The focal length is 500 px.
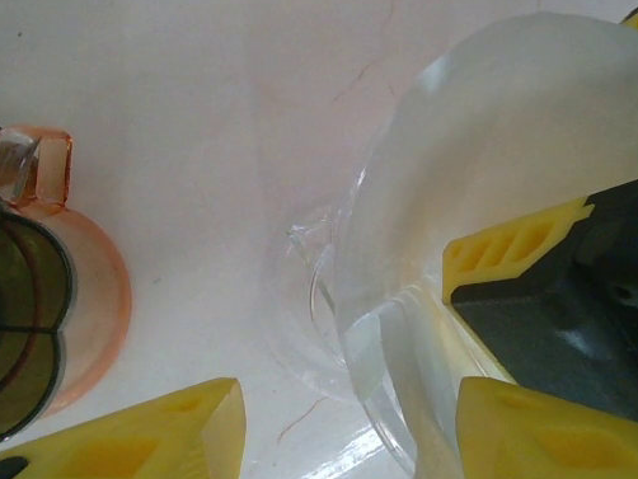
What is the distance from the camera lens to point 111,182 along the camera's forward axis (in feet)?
0.871

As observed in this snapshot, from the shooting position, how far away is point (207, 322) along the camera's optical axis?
0.876 feet

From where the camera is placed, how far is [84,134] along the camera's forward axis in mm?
266

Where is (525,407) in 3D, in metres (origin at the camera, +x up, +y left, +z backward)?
(-0.026, -0.032, -0.077)

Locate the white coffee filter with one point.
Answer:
(545, 103)

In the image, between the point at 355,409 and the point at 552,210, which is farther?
the point at 355,409

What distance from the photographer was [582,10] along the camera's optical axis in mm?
333

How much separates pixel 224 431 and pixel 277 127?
0.223 meters

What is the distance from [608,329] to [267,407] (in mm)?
210

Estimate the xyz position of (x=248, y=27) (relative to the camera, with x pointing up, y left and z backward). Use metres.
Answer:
(0.124, 0.041, -0.288)

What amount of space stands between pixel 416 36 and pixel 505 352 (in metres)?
0.248

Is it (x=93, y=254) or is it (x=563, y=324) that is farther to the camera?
(x=93, y=254)

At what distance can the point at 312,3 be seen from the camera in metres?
0.297

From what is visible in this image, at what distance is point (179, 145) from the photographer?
274 millimetres

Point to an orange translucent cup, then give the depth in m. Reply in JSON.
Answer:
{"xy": [94, 294], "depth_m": 0.251}

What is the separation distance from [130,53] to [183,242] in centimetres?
10.9

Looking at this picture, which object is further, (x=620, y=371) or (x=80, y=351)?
(x=80, y=351)

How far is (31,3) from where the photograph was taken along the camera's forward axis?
10.56 inches

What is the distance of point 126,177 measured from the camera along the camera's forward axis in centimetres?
26.7
